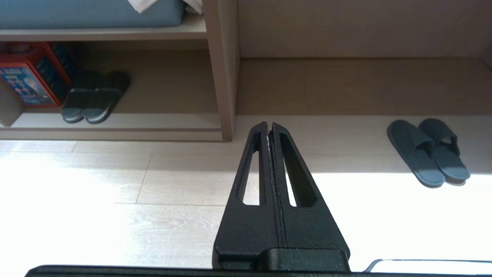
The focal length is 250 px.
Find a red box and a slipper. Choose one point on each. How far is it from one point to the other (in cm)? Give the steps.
Red box: at (29, 74), depth ≈ 85.6 cm
Slipper: at (412, 143), depth ≈ 84.6 cm
Gap across the image ≈ 133.7 cm
Depth gap = 85.6 - 84.6 = 1.0 cm
Total distance = sqrt(gap across the image^2 + depth gap^2) = sqrt(133.7^2 + 1.0^2) = 133.7 cm
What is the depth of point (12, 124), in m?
0.918
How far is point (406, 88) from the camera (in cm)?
108.4
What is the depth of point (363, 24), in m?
1.100
